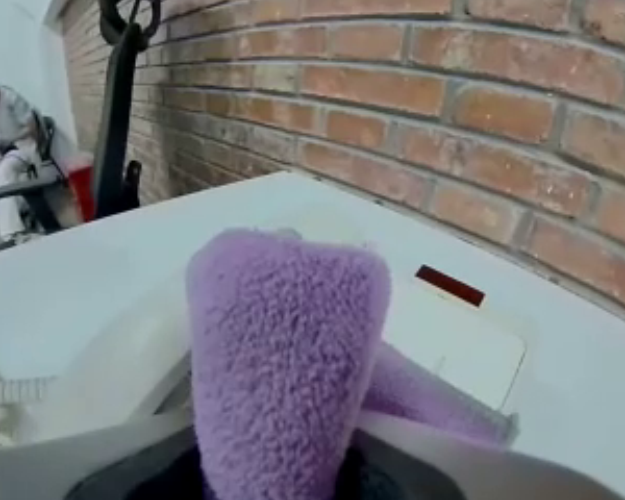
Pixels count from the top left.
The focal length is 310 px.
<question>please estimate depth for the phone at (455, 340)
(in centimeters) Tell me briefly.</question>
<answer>The camera sees the phone at (455, 340) at a depth of 14.4 centimetres.</answer>
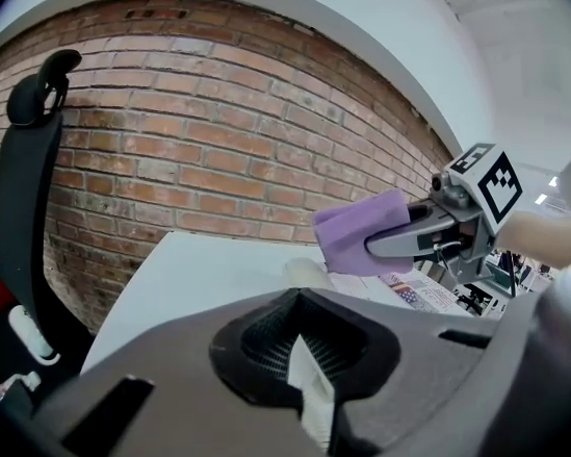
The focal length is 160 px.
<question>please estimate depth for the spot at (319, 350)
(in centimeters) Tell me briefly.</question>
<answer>The camera sees the spot at (319, 350) at a depth of 8.1 centimetres.</answer>
